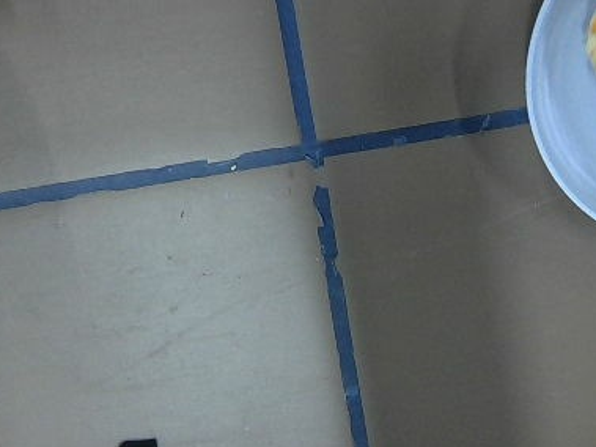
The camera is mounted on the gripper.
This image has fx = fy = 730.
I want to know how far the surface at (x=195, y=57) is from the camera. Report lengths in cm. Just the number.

42.1

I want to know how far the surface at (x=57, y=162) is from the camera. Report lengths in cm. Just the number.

43.6

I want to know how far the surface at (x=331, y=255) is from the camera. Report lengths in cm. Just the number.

44.8

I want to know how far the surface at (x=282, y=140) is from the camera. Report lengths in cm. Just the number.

43.2

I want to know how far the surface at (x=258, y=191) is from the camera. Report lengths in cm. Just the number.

43.9

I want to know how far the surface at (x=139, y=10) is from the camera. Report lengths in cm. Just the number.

41.5

